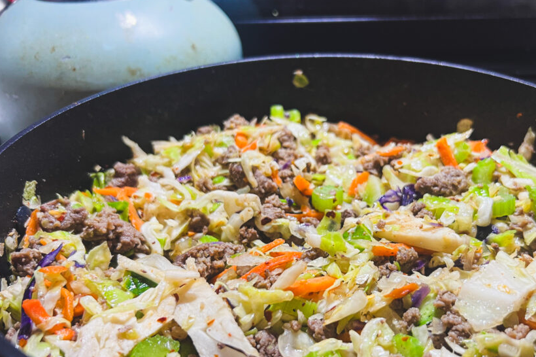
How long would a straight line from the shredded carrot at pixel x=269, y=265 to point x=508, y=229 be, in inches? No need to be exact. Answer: approximately 4 in
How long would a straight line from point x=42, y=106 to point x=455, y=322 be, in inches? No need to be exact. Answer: approximately 9 in
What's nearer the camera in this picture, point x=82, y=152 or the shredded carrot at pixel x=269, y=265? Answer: the shredded carrot at pixel x=269, y=265
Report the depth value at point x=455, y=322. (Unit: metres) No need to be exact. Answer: approximately 0.27 m
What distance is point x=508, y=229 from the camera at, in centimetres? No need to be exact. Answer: approximately 34 cm
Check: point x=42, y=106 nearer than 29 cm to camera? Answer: nope
